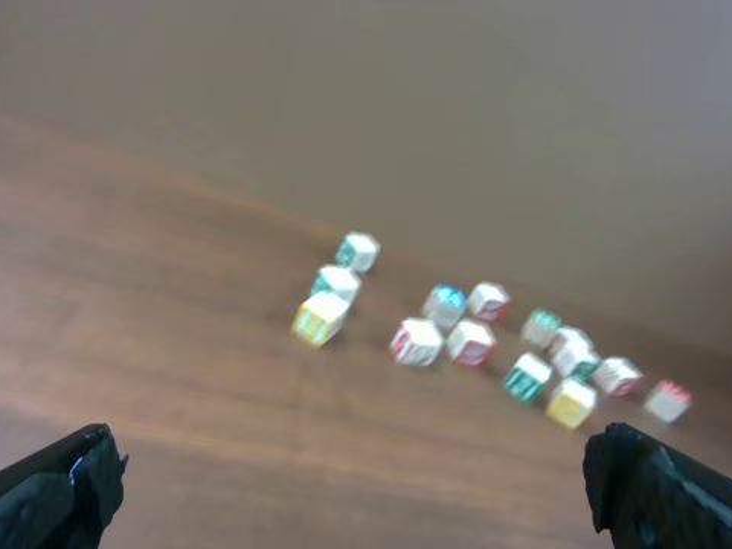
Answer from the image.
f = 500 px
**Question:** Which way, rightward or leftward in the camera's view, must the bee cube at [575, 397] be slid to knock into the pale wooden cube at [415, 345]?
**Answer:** Leftward

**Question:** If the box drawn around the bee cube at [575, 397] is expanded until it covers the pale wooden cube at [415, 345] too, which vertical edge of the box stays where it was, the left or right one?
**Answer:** Right

